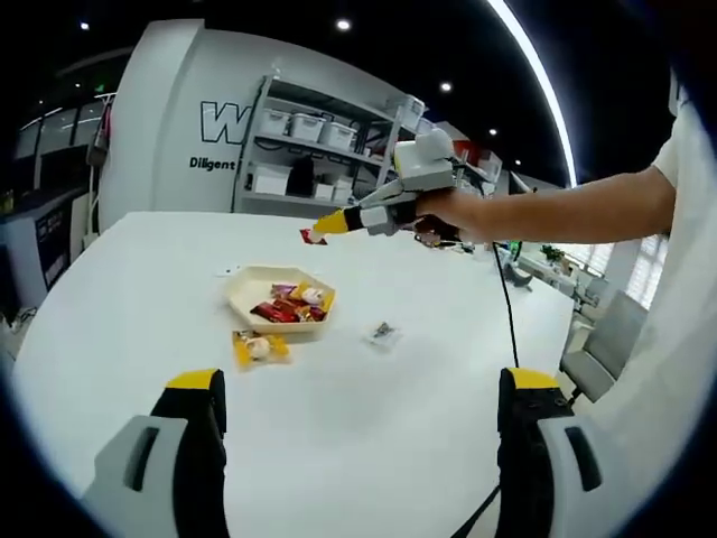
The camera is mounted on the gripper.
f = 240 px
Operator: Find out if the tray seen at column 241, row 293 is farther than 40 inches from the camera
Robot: no
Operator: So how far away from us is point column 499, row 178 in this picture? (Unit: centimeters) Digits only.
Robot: 488.3
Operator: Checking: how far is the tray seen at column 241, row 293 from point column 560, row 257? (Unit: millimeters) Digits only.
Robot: 4358
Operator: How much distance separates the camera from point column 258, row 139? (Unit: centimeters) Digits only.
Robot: 207.5
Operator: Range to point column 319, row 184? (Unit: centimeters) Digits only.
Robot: 253.0
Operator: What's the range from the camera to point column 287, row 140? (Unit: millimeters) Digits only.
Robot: 1850
